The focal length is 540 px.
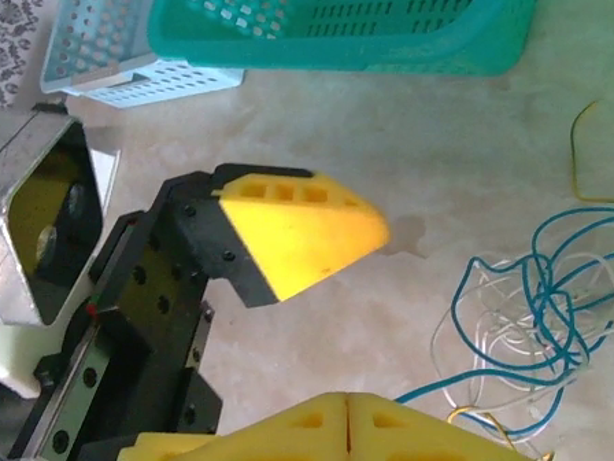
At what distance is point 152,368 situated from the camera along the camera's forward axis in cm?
17.9

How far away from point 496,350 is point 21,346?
0.735 ft

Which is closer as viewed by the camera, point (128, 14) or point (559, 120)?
point (559, 120)

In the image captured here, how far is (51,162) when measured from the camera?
0.133 m

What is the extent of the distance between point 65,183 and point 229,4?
0.297 metres

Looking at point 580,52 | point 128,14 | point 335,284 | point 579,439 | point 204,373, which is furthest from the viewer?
point 128,14

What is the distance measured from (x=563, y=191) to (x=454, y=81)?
10.1cm

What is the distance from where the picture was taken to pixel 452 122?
32.7 centimetres

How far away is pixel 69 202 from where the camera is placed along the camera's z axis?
146 millimetres

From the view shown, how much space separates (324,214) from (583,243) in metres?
0.150

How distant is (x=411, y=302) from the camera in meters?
0.322

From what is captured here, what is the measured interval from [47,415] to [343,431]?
0.109 metres

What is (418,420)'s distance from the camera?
79 millimetres

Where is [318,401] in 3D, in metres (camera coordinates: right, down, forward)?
(0.002, 0.027, 0.086)

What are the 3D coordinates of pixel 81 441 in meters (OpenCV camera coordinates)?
(-0.064, 0.060, 0.157)

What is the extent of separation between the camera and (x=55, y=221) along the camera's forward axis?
0.462 feet

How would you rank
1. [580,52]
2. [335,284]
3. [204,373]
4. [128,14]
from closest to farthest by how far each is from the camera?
[580,52]
[335,284]
[204,373]
[128,14]

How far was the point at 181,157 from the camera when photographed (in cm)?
50.3

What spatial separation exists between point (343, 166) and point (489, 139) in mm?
106

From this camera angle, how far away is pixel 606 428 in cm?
24.4

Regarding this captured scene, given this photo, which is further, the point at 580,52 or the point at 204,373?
the point at 204,373

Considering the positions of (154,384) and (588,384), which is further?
(588,384)

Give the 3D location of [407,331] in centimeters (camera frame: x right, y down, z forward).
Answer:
(6.0, 6.0, 32.0)
